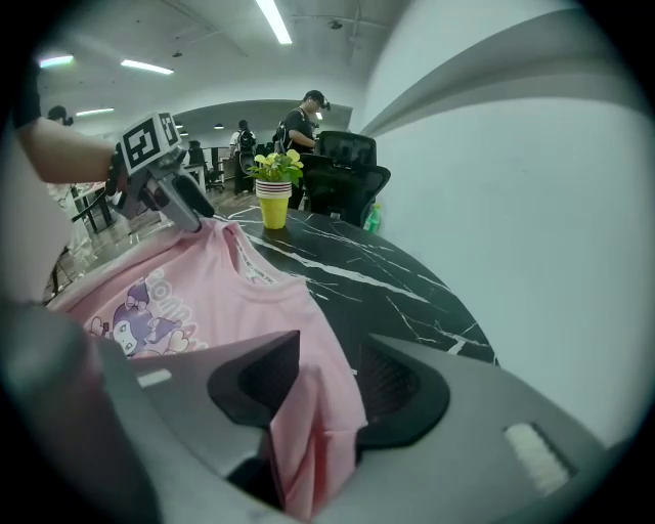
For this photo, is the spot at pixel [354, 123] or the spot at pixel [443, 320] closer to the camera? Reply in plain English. The spot at pixel [443, 320], it seems.
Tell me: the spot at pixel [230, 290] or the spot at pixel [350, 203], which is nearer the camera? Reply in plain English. The spot at pixel [230, 290] is the nearer one.
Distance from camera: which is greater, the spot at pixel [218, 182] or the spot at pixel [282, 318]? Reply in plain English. The farther one is the spot at pixel [218, 182].
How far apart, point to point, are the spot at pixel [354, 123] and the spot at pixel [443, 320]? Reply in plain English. roughly 395.9 centimetres
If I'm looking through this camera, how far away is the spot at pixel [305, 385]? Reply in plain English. 11.6 centimetres, roughly.
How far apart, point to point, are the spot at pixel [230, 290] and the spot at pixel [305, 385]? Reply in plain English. Roughly 13.5 centimetres.
